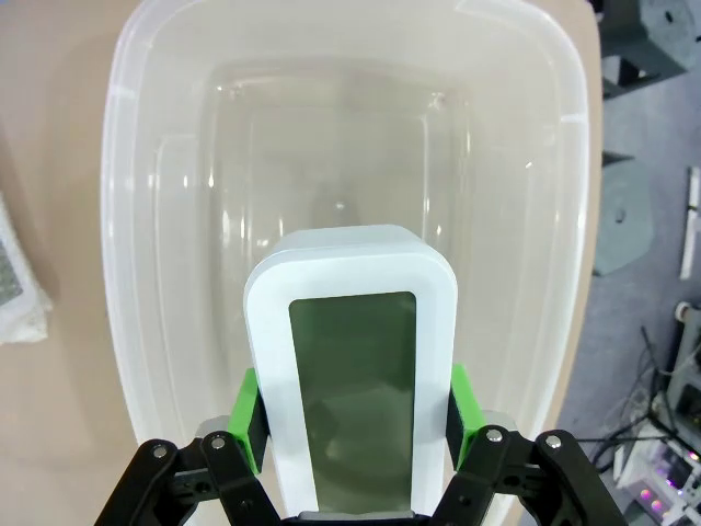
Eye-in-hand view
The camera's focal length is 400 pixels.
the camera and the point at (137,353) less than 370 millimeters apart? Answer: Yes.
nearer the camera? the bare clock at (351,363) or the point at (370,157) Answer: bare clock at (351,363)
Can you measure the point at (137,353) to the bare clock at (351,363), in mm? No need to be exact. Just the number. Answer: 104
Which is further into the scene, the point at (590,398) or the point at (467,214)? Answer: point at (590,398)
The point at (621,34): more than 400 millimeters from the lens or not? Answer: Yes.
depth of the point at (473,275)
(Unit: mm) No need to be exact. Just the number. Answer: 275
